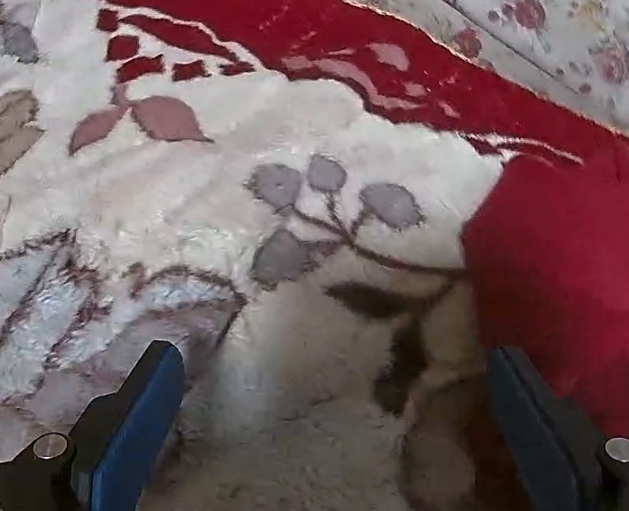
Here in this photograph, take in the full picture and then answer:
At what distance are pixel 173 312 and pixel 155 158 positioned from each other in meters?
0.09

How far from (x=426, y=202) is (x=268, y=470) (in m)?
0.12

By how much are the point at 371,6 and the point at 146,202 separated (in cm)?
24.5

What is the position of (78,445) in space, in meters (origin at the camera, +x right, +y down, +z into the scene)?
(-0.043, 0.034, 0.075)

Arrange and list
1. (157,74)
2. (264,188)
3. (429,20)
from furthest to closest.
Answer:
(429,20), (157,74), (264,188)

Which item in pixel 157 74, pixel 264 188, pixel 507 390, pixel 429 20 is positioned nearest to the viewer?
pixel 507 390

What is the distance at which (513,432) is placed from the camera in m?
0.09

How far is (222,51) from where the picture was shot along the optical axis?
0.27 m

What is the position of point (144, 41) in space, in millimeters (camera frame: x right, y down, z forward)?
(-109, -134, 272)

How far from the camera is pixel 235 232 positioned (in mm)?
167

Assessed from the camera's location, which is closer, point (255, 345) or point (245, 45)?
point (255, 345)

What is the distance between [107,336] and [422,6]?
0.31 meters

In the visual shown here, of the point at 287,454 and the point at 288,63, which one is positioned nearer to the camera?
the point at 287,454

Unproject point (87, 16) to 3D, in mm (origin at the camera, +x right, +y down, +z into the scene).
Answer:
(-147, -151, 258)

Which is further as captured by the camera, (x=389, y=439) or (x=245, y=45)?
(x=245, y=45)

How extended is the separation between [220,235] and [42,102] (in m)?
0.16

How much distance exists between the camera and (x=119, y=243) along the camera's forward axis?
17.4cm

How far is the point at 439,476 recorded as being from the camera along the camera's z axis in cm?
12.9

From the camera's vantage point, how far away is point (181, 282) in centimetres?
15.2

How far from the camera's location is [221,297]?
15.6 centimetres

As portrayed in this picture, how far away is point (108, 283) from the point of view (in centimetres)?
15.9

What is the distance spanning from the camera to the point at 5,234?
6.70 inches

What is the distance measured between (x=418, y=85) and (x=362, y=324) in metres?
0.17
